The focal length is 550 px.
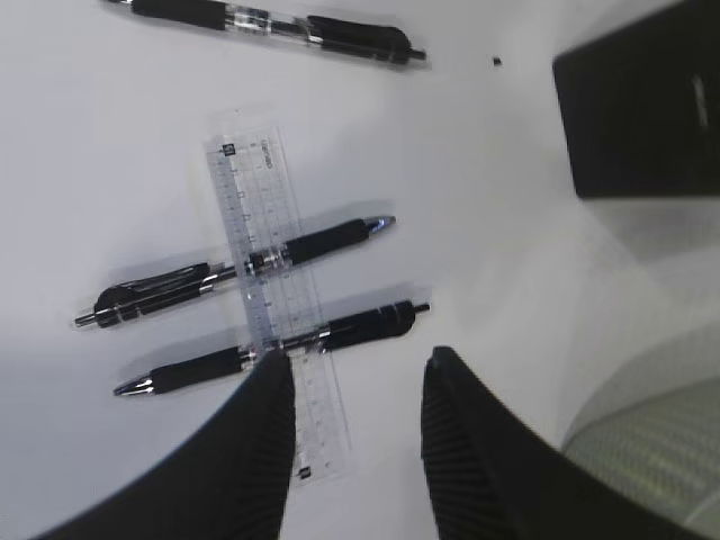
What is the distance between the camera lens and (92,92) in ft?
0.78

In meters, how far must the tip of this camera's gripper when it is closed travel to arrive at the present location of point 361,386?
0.16

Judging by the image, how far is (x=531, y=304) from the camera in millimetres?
295

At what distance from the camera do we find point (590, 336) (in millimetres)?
306

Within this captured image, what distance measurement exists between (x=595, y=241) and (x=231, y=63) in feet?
0.69

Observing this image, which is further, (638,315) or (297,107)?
(638,315)

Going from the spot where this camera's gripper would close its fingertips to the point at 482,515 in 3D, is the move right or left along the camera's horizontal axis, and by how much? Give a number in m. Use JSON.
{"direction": "right", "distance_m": 0.017}

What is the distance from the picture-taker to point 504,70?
28.5cm

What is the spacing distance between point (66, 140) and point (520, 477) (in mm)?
232

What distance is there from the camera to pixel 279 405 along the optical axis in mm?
97

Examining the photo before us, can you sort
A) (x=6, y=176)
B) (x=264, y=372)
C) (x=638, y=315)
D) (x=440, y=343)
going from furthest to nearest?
(x=638, y=315) > (x=440, y=343) > (x=6, y=176) > (x=264, y=372)

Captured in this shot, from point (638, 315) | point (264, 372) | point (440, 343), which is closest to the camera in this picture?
point (264, 372)

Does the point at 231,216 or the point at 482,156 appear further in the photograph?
the point at 482,156

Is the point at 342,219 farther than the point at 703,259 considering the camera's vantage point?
No

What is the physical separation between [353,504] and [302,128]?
0.19 m

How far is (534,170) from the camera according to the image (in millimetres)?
292

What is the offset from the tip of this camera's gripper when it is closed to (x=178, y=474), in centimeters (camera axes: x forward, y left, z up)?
(-4.8, 2.3, -0.4)

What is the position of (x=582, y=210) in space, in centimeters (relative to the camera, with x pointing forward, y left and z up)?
(30.0, -11.9, 2.1)

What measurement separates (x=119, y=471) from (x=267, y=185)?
5.66 inches

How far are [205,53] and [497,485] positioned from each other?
23.0 cm

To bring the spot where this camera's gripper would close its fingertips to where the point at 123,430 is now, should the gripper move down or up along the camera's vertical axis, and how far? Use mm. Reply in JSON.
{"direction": "down", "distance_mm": 55}

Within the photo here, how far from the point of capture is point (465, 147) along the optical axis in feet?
0.92

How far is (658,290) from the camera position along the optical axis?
316mm

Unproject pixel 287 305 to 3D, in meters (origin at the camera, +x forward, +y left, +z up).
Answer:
(0.258, 0.035, -0.026)

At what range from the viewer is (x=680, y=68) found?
21.6 cm

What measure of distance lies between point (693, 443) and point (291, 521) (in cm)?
18.8

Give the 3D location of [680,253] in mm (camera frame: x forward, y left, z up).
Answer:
(318, -182, -3)
